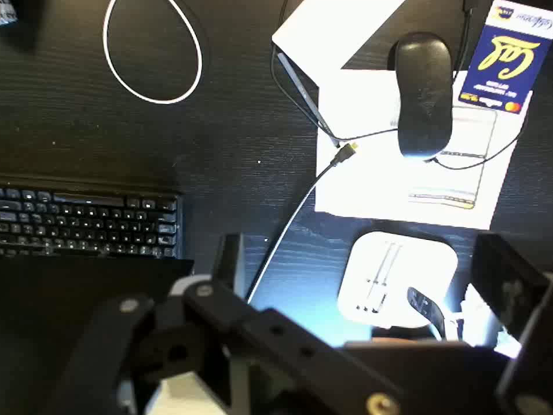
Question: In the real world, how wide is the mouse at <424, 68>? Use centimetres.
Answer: 6.4 centimetres

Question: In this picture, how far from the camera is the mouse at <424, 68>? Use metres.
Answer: 0.542 metres

